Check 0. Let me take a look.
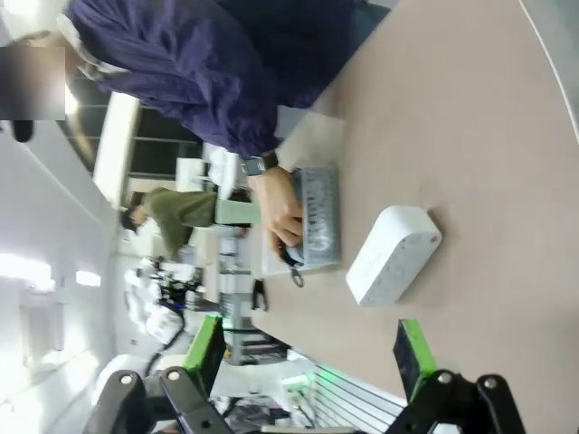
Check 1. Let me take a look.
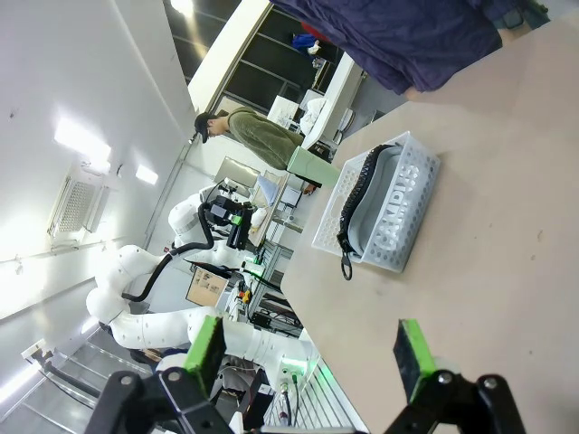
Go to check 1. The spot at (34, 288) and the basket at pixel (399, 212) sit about 9.5 feet from each other.
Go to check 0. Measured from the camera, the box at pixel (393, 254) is 1.1 feet away.
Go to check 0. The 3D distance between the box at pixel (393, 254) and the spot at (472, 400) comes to 0.9 feet.
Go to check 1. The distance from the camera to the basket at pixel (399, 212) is 1.5 feet.
